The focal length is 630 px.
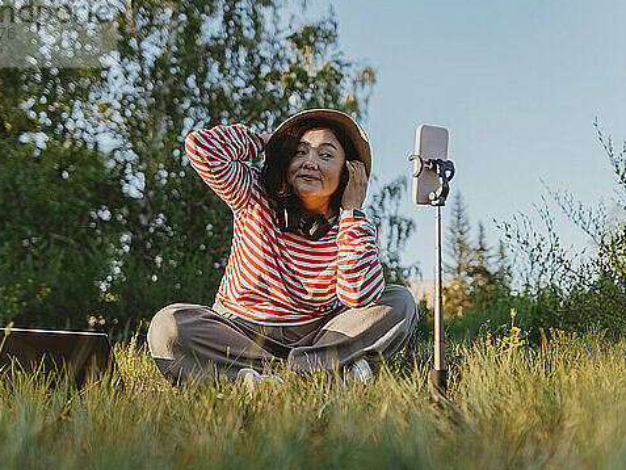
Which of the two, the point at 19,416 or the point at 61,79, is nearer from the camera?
the point at 19,416

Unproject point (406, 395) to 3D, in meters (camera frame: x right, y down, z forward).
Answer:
(0.26, 0.44, 1.74)

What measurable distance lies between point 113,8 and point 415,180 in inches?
197

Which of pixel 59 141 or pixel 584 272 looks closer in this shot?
pixel 584 272

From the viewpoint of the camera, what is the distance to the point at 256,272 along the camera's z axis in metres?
2.93

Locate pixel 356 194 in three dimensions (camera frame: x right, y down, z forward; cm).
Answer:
(20, -18, 287)

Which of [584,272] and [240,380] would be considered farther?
[584,272]

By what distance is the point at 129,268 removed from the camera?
5.27 m

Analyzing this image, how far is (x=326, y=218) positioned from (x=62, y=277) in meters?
3.04

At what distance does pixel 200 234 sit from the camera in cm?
601

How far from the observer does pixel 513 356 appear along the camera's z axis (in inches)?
99.2

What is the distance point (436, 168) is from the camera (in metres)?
2.17

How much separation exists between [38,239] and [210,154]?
11.1ft

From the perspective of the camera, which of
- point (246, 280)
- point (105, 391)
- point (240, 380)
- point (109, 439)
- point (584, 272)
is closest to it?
point (109, 439)

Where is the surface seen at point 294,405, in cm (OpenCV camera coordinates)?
(-5, 47, 175)

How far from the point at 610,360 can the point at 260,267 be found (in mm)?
1502

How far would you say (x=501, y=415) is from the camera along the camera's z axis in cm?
153

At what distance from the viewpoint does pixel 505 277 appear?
17.3 feet

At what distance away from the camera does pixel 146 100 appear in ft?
20.0

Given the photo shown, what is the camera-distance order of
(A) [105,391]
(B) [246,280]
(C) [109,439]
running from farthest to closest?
1. (B) [246,280]
2. (A) [105,391]
3. (C) [109,439]

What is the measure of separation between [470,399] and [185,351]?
1.33 meters

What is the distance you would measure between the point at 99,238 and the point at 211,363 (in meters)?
3.75

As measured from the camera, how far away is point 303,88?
6474 millimetres
